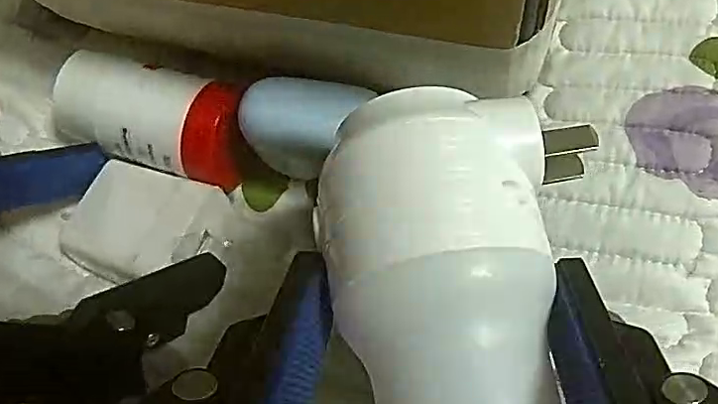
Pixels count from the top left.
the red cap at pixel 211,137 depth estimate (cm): 17.9
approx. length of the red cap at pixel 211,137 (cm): 3.2
